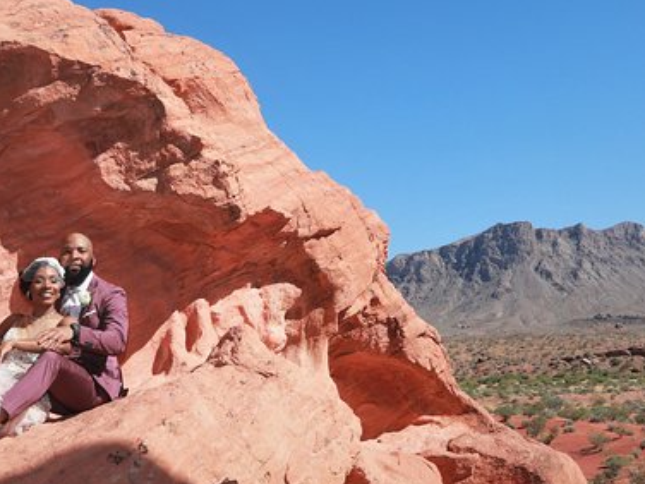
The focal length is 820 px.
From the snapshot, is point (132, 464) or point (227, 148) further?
point (227, 148)

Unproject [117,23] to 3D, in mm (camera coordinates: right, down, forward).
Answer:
(-2173, -2316, 8465)

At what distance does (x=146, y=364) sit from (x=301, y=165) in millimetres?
2828

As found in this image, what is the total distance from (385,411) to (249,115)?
4.45 metres

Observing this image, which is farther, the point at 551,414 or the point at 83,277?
the point at 551,414

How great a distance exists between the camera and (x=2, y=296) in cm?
694

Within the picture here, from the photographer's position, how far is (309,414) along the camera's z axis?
6.23 meters

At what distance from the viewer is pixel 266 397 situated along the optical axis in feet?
19.3

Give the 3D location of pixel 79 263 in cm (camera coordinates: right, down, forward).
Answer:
(-180, 16, 601)

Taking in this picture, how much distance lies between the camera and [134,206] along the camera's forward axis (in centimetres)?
764

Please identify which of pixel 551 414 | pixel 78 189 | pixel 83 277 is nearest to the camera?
pixel 83 277

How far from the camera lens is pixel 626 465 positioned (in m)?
20.0

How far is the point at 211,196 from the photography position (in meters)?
7.76

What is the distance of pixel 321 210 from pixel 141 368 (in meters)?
2.61

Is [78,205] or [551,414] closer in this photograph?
[78,205]

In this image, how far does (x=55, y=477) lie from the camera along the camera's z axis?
15.3ft

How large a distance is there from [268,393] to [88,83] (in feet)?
10.7

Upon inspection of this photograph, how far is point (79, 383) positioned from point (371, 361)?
5258 mm

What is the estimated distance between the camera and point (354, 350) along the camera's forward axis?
9949 millimetres

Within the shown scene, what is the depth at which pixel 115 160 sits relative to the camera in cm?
742

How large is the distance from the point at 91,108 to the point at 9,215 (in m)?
1.20

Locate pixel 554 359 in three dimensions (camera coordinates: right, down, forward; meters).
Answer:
(13.57, 6.83, 49.35)

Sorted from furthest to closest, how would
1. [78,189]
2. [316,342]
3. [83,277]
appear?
[316,342] > [78,189] > [83,277]
